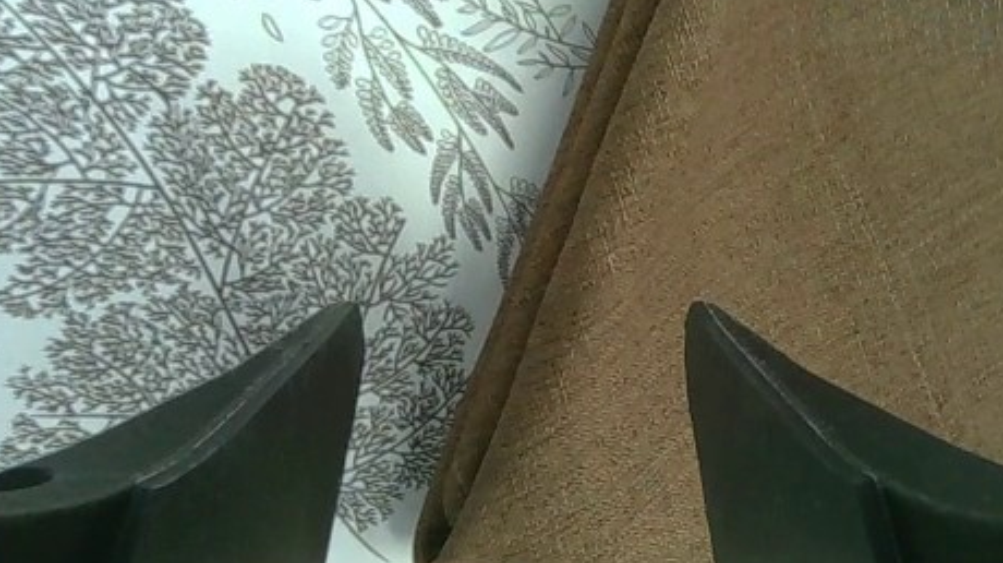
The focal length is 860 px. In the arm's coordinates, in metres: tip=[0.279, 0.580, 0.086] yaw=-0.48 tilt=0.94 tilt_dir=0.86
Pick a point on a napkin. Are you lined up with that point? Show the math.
Napkin: at (879, 184)
Going straight down, the gripper lands at: (450, 300)
Gap right in the picture: about 0.120 m
Gap up in the picture: about 0.031 m
Picture right, in the arm's axes = (cos(yaw), sin(yaw)) = (cos(-0.48), sin(-0.48)) = (0.887, -0.462)
Picture up, in the arm's axes = (-sin(yaw), cos(yaw)) = (0.462, 0.887)
Move = gap right * picture right + gap up * picture up = 0.120 * (0.887, -0.462) + 0.031 * (0.462, 0.887) = (0.121, -0.028) m
New position = tip + move = (0.279, 0.580) + (0.121, -0.028) = (0.400, 0.552) m
Distance to move = sqrt(0.121^2 + (-0.028)^2) = 0.124 m
Lined up (within 0.02 m)? 0.124 >= 0.02, so no
